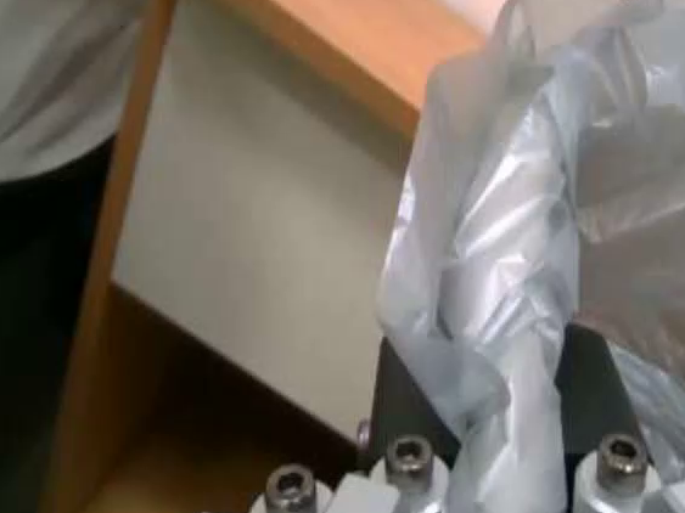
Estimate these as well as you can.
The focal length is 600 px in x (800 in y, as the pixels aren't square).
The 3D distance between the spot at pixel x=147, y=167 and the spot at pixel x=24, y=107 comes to 8 cm.
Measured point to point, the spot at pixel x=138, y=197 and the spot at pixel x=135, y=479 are 28 cm apart.
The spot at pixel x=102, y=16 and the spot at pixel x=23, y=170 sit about 9 cm from each other.
